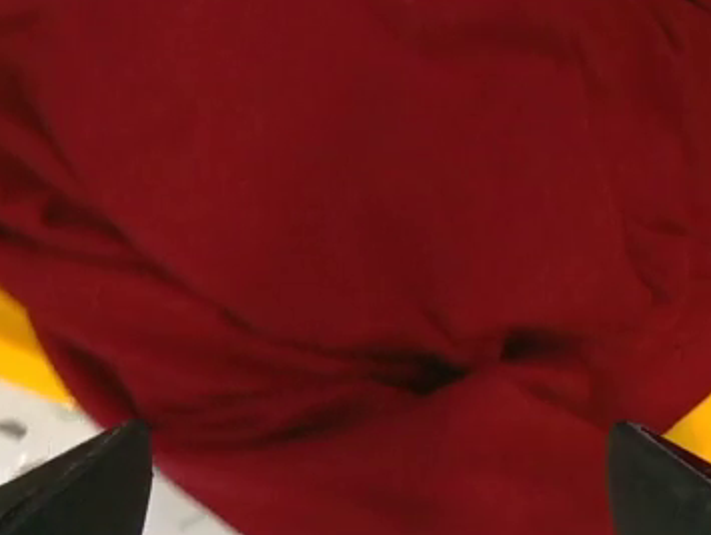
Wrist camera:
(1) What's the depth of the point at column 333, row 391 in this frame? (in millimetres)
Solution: 208 millimetres.
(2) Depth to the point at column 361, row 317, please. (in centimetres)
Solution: 21.2 centimetres.
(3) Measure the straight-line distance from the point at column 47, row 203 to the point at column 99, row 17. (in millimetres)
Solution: 49 millimetres.
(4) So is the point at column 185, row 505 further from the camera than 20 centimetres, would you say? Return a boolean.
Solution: True
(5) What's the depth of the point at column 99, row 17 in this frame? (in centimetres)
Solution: 20.8 centimetres.
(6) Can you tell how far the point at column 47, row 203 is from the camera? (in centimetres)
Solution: 20.7 centimetres.
